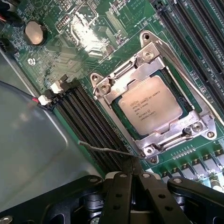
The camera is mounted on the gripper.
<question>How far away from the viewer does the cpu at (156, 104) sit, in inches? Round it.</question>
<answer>around 6 inches</answer>
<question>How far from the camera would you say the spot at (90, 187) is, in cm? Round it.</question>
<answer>around 10 centimetres</answer>
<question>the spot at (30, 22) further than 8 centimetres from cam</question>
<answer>yes</answer>
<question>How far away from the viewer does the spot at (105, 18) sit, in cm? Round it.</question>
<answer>around 15 centimetres</answer>
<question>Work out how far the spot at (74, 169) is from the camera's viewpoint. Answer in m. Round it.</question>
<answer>around 0.19 metres</answer>
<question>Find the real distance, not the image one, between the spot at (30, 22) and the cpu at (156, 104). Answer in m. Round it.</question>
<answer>around 0.14 metres</answer>
